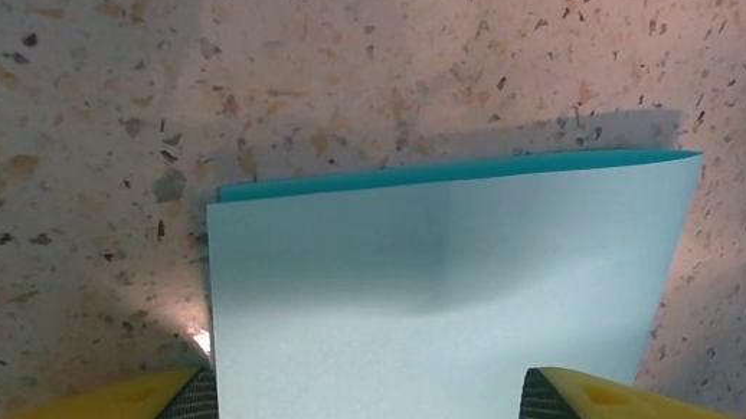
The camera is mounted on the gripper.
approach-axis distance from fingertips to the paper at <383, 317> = 14 millimetres
